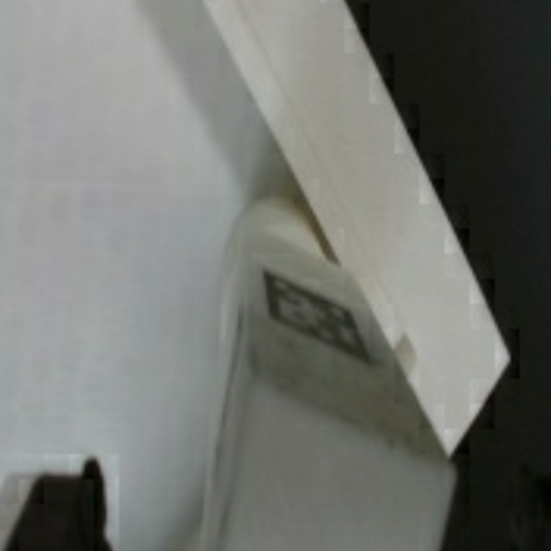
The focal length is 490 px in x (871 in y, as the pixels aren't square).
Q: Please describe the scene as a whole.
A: A pale, angular object with a dark patterned marker extends up from the bottom of the image and meets a slanted off-white bar or panel. A plain, light grey-white surface fills the left side, while the right side is very dark. A small dark shape is also visible in the lower left corner, and the whole image is rather blurry.
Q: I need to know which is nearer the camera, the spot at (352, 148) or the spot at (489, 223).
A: The spot at (352, 148).
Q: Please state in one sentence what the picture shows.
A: The picture is a blurry close view of a pale object bearing a black-and-white square-patterned marker, next to a long off-white bar or panel.
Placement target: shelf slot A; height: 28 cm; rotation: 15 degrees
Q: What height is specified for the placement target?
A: 28 cm
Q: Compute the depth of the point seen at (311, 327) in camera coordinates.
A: 3.6 inches.
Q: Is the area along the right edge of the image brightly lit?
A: No, it is very dark.
